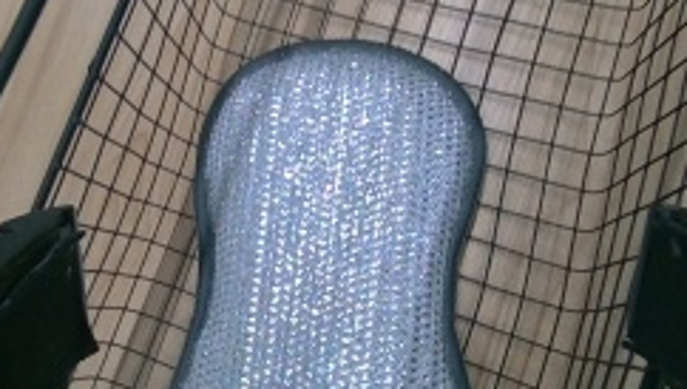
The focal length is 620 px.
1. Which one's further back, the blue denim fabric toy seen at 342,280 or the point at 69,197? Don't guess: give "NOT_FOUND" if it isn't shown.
NOT_FOUND
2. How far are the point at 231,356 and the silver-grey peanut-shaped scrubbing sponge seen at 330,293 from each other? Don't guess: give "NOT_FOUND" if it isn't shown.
Straight line: 37 mm.
